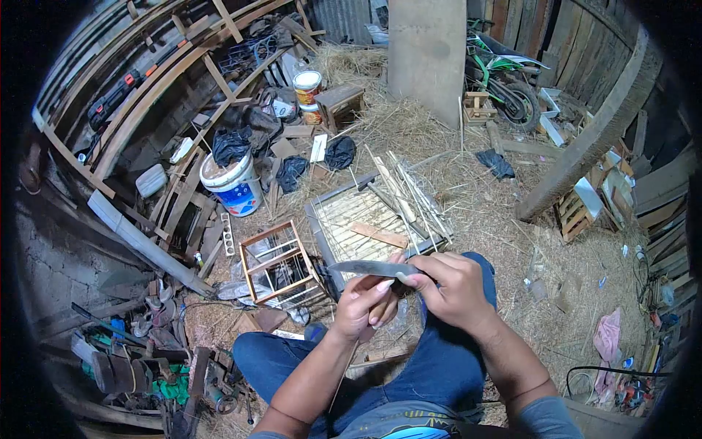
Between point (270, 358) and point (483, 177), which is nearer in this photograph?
point (270, 358)

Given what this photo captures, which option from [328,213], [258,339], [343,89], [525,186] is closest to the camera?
[258,339]

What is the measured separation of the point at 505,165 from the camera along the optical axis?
1051mm

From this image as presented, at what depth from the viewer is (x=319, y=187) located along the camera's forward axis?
3.925ft

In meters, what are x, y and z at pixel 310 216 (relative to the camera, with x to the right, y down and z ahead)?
(-0.166, -0.031, 0.759)

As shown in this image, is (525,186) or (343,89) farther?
(343,89)

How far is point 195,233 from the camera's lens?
1.08 meters

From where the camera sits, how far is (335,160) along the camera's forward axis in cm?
123.0

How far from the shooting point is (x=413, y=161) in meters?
1.22

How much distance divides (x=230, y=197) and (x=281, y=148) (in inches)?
18.34

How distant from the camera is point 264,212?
1224mm

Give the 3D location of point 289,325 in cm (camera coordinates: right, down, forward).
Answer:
(-32.1, 45.6, 93.3)

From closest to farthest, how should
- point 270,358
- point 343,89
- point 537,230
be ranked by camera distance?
point 270,358 < point 537,230 < point 343,89

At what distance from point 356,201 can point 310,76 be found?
1.01 m

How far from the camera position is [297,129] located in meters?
1.45

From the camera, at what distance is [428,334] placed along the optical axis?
1.528 feet

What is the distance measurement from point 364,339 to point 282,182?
3.645 feet

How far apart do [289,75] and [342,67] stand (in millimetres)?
451

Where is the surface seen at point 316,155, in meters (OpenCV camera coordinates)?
(-0.262, -0.428, 1.304)

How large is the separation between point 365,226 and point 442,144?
87.5 cm

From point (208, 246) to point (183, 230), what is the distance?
0.23 metres

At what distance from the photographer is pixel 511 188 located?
3.363 ft

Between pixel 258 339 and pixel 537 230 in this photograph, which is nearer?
pixel 258 339
